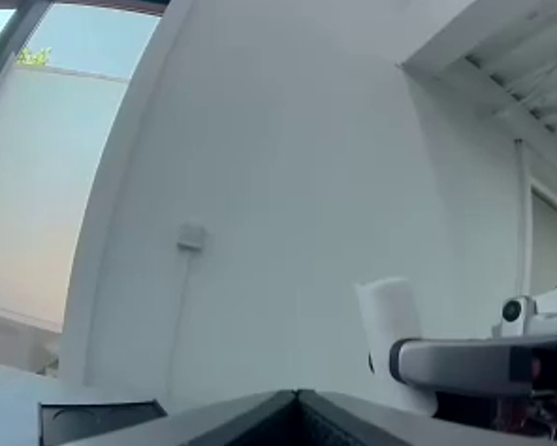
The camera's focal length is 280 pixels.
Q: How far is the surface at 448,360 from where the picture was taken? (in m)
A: approximately 0.125 metres
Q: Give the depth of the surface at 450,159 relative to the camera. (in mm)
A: approximately 1417 millimetres
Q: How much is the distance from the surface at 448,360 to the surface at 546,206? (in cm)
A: approximately 279.8 centimetres
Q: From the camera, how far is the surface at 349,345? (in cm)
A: approximately 107.6 centimetres
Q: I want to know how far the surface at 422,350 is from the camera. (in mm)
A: approximately 133 millimetres
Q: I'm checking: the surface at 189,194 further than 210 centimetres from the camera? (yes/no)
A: no
